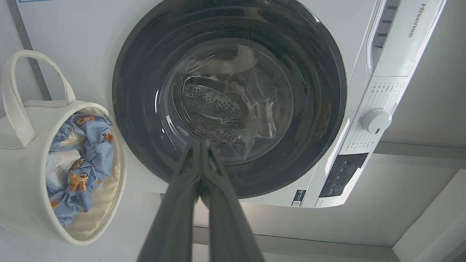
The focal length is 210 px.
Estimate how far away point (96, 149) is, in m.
0.412
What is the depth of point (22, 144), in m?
0.308
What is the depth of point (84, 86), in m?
0.483
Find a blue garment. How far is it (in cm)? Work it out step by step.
Position in the image: (71, 202)
Endpoints: (76, 213), (84, 114)
Apparent size = √((84 − 76)² + (213 − 114)²) = 99 px
Real size ≈ 20.9 cm
Depth = focal length × real size / apparent size = 210 × 20.9 / 99 = 44.3 cm
